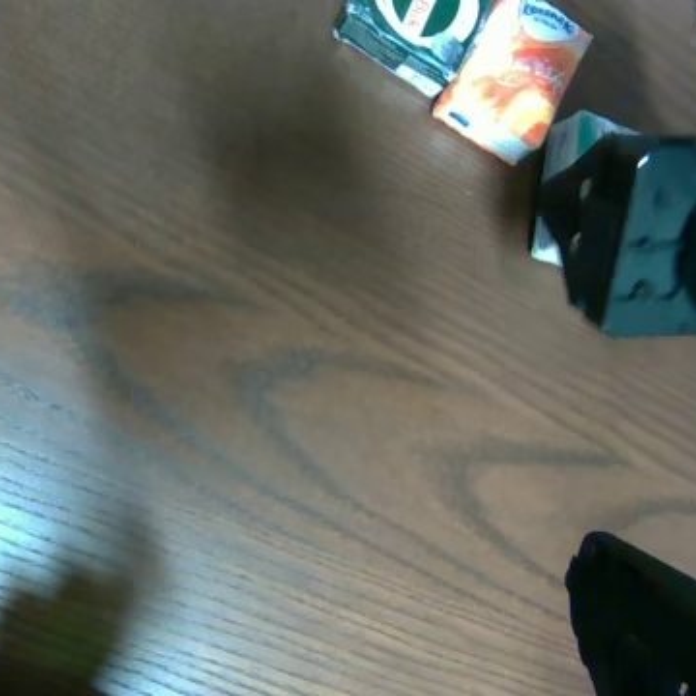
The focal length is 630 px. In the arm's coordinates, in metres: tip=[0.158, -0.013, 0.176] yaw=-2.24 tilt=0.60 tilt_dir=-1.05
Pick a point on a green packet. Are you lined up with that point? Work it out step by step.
Green packet: pixel (414, 35)
Where the gripper would land, going straight down: (152, 464)
Error right in the image ≈ 0.113 m
Error up in the image ≈ 0.199 m
Image right, in the arm's axes = (cos(yaw), sin(yaw)) = (cos(-2.24), sin(-2.24)) = (-0.620, -0.784)
Image up, in the arm's axes = (-sin(yaw), cos(yaw)) = (0.784, -0.620)
Move = error right × image right + error up × image up = 0.113 × (-0.620, -0.784) + 0.199 × (0.784, -0.620) = (0.086, -0.212) m
Goal = tip + move = (0.158, -0.013) + (0.086, -0.212) = (0.244, -0.225) m
Length of the move = √(0.086² + (-0.212)²) = 0.229 m
Lined up (within 0.02 m)? 0.229 ≥ 0.02, so no
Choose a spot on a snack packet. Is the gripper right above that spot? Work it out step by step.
Snack packet: pixel (499, 99)
Where the gripper would land, going straight down: (152, 464)
Error right in the image ≈ 0.156 m
Error up in the image ≈ 0.172 m
Image right, in the arm's axes = (cos(yaw), sin(yaw)) = (cos(-2.24), sin(-2.24)) = (-0.620, -0.784)
Image up, in the arm's axes = (-sin(yaw), cos(yaw)) = (0.784, -0.620)
Move = error right × image right + error up × image up = 0.156 × (-0.620, -0.784) + 0.172 × (0.784, -0.620) = (0.038, -0.229) m
Goal = tip + move = (0.158, -0.013) + (0.038, -0.229) = (0.196, -0.242) m
Length of the move = √(0.038² + (-0.229)²) = 0.232 m
Lined up (within 0.02 m)? 0.232 ≥ 0.02, so no
